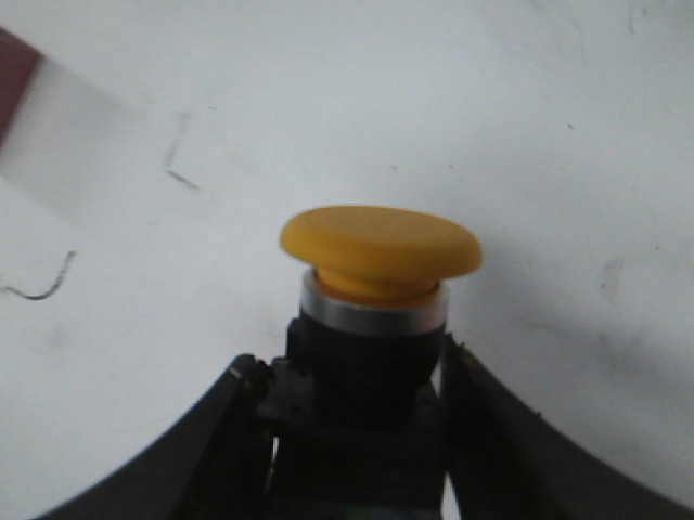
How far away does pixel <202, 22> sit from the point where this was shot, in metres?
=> About 0.233 metres from the camera.
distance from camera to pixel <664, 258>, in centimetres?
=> Pixel <664, 258> sits about 19.5 centimetres away.
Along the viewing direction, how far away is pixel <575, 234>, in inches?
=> Around 7.9 inches.
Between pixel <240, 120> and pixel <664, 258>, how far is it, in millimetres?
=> It comes to 174 millimetres.
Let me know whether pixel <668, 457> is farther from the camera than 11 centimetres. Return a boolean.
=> True
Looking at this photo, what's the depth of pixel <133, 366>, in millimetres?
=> Its depth is about 247 millimetres.
